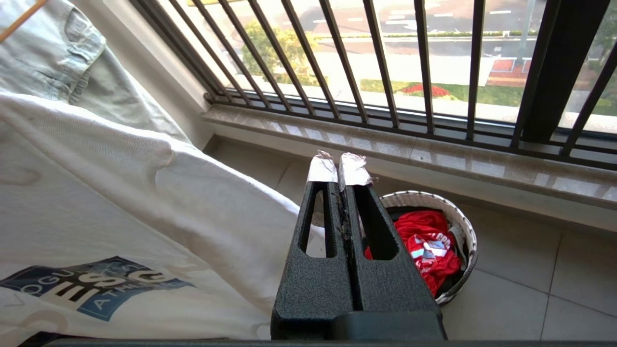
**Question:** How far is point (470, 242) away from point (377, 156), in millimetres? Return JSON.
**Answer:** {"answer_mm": 464}

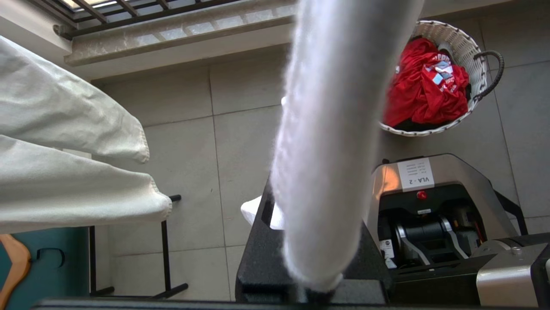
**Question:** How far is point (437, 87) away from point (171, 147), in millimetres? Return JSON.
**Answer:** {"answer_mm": 1048}

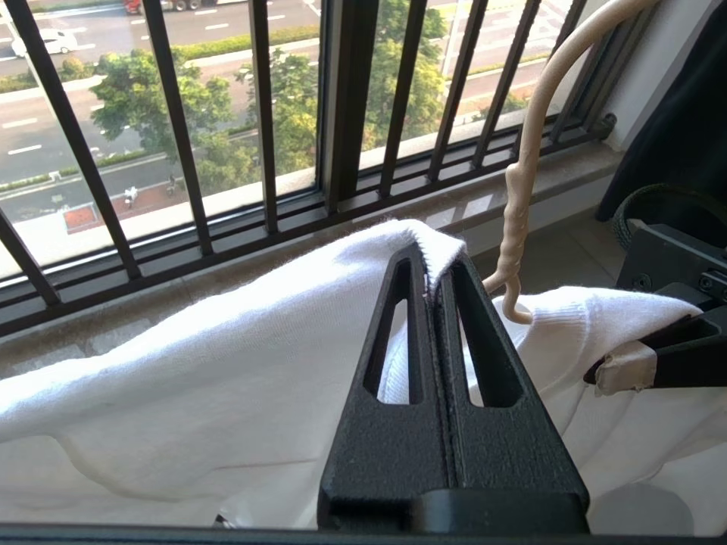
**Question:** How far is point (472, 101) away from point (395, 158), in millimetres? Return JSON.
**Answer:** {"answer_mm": 266}

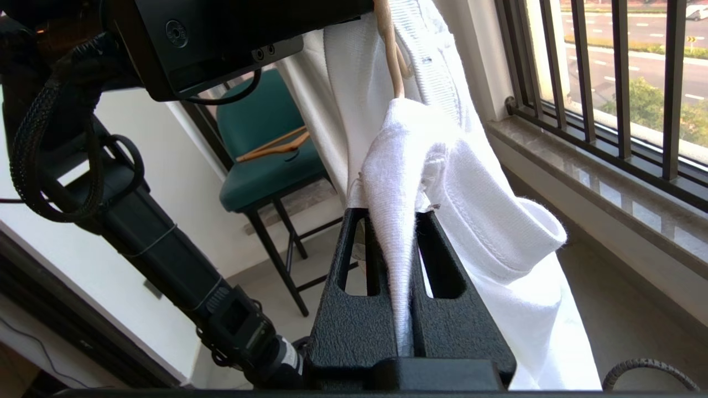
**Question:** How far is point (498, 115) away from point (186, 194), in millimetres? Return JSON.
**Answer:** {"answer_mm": 1272}

